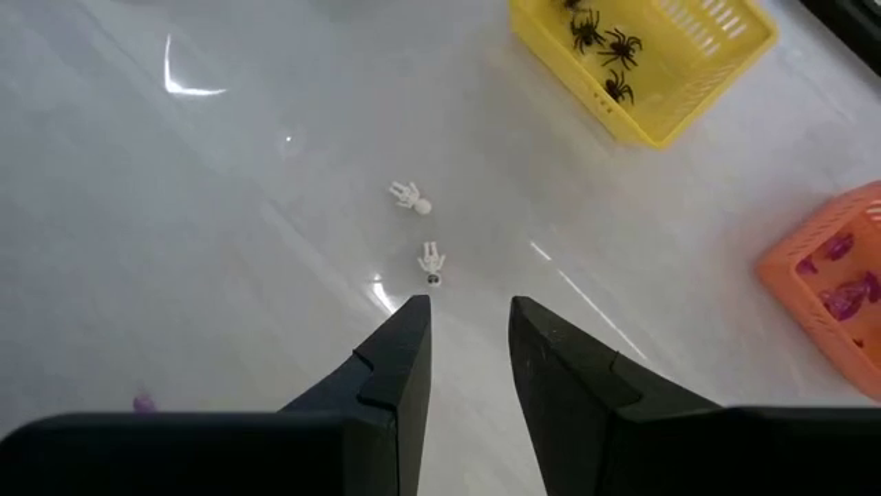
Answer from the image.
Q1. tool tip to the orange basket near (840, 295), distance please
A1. 37cm

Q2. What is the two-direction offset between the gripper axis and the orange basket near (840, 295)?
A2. right by 29cm and down by 10cm

